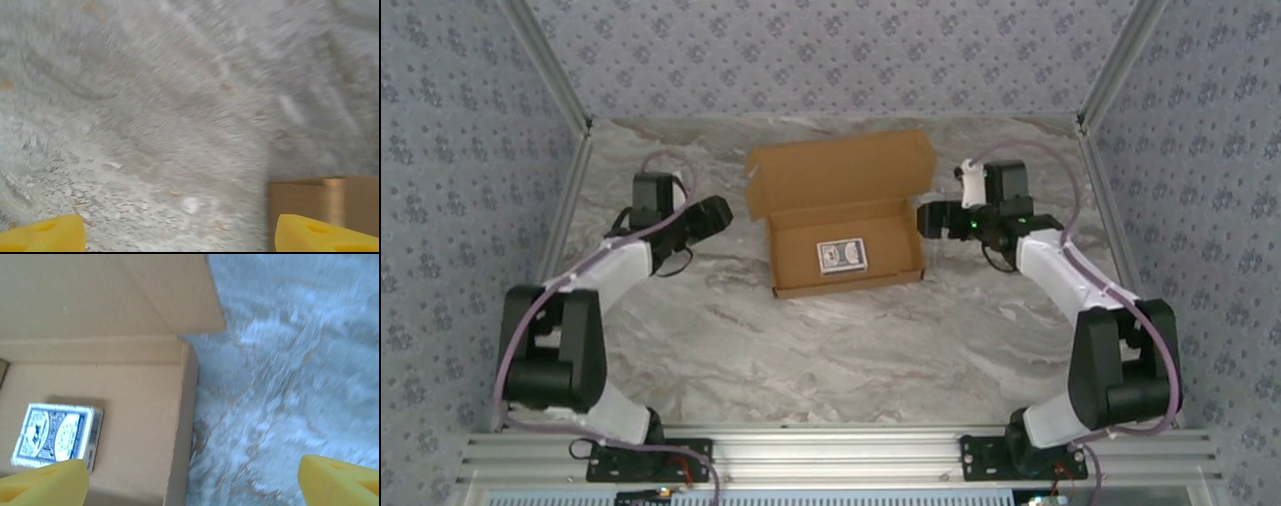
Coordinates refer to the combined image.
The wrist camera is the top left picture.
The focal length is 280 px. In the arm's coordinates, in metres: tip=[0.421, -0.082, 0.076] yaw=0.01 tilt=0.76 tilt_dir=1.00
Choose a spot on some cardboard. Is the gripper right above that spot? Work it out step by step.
Cardboard: pixel (342, 218)
Spot straight below the gripper: (124, 208)
Offset right in the image ≈ 0.108 m
Offset up in the image ≈ -0.005 m
Image right, in the arm's axes = (cos(yaw), sin(yaw)) = (cos(0.01), sin(0.01)) = (1.000, 0.010)
Image up, in the arm's axes = (-sin(yaw), cos(yaw)) = (-0.010, 1.000)
Move = offset right * image right + offset up * image up = 0.108 * (1.000, 0.010) + (-0.005) * (-0.010, 1.000) = (0.108, -0.004) m
Target = tip + move = (0.421, -0.082) + (0.108, -0.004) = (0.529, -0.086) m
Length of the move = sqrt(0.108^2 + (-0.004)^2) = 0.108 m
Lined up (within 0.02 m)? 0.108 >= 0.02, so no
